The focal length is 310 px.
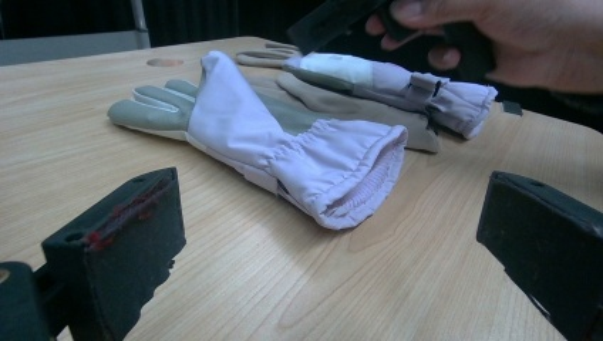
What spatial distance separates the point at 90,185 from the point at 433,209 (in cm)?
23.0

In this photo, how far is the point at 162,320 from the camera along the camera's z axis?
0.13 metres

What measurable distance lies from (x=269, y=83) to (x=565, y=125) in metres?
0.36

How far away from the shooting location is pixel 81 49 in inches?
30.17

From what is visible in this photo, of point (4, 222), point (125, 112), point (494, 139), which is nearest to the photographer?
point (4, 222)

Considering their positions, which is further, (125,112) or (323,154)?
(125,112)

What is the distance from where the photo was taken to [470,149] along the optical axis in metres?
0.29

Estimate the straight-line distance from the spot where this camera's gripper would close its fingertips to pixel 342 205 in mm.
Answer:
69

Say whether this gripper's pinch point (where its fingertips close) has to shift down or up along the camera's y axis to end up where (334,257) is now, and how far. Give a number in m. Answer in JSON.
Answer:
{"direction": "down", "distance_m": 0.040}

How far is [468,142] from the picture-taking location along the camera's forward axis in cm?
30.4

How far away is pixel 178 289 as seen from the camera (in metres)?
0.14

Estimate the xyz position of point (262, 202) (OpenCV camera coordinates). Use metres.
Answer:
(-0.026, 0.021, 0.202)

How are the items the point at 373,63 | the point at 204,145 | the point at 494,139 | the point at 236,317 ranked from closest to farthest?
the point at 236,317 < the point at 204,145 < the point at 494,139 < the point at 373,63

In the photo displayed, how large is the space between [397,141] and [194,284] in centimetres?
15.3

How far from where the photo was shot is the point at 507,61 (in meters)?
0.22

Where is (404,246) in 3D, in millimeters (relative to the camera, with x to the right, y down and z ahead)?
(60, 44, 179)

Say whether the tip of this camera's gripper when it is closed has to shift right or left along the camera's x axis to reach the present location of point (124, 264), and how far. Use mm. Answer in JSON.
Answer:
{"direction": "left", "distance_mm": 47}

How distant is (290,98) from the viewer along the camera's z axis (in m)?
0.33

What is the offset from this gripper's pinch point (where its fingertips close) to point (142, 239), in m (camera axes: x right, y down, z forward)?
(-0.047, 0.009, -0.042)

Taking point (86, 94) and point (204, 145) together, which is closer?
point (204, 145)

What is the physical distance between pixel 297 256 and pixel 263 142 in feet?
0.26

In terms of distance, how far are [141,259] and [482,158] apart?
0.952 feet

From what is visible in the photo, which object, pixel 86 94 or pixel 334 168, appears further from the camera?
pixel 86 94

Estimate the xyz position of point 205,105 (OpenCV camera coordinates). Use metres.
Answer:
(-0.072, -0.049, 0.232)

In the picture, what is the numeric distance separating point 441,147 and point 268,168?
184 millimetres

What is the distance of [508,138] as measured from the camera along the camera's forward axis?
1.049 feet

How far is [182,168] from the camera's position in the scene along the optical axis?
0.23 m
